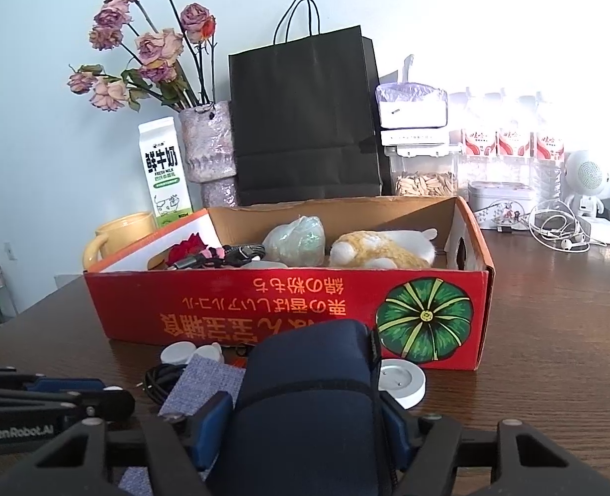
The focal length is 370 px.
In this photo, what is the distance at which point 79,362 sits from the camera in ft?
0.935

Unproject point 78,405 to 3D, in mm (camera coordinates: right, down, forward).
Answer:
(-104, 67, 134)

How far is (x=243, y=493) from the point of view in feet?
0.276

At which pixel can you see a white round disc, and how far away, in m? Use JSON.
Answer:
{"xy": [401, 381], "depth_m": 0.204}

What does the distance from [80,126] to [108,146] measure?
0.486ft

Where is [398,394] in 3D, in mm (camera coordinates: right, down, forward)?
(54, 81, 193)

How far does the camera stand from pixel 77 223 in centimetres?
105.2

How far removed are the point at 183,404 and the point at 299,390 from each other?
10.7 cm

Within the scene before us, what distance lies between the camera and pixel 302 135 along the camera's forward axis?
60.9 centimetres

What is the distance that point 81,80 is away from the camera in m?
0.632

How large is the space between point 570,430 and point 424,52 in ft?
2.074

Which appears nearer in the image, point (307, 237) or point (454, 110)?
point (307, 237)

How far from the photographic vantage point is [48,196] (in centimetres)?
107.3

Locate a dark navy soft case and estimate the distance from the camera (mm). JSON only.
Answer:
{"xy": [309, 390], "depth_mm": 115}

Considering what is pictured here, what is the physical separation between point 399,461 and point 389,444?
12 mm

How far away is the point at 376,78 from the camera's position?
570mm

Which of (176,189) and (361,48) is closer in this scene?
(361,48)

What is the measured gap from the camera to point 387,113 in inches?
20.37
